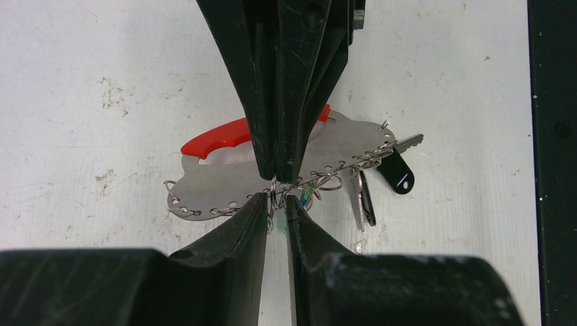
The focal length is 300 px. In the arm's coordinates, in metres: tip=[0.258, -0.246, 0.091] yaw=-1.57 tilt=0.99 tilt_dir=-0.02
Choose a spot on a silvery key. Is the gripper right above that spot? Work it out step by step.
Silvery key: at (410, 142)
Where the gripper would land: (276, 199)
Error right in the image: about 0.108 m
Error up in the image: about 0.048 m
Image right, in the arm's axes = (cos(yaw), sin(yaw)) = (cos(-1.57), sin(-1.57)) = (0.001, -1.000)
Image up, in the arm's axes = (-sin(yaw), cos(yaw)) = (1.000, 0.001)
Move = error right * image right + error up * image up = 0.108 * (0.001, -1.000) + 0.048 * (1.000, 0.001) = (0.048, -0.108) m
Target = tip + move = (0.258, -0.246) + (0.048, -0.108) = (0.306, -0.354) m
Distance to move = sqrt(0.048^2 + (-0.108)^2) = 0.118 m
Lined up (within 0.02 m)? 0.118 >= 0.02, so no
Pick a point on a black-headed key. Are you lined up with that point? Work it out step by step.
Black-headed key: at (397, 172)
Where the gripper would land: (276, 199)
Error right in the image: about 0.094 m
Error up in the image: about 0.023 m
Image right, in the arm's axes = (cos(yaw), sin(yaw)) = (cos(-1.57), sin(-1.57)) = (0.001, -1.000)
Image up, in the arm's axes = (-sin(yaw), cos(yaw)) = (1.000, 0.001)
Move = error right * image right + error up * image up = 0.094 * (0.001, -1.000) + 0.023 * (1.000, 0.001) = (0.023, -0.094) m
Target = tip + move = (0.258, -0.246) + (0.023, -0.094) = (0.281, -0.340) m
Distance to move = sqrt(0.023^2 + (-0.094)^2) = 0.097 m
Lined up (within 0.02 m)? 0.097 >= 0.02, so no
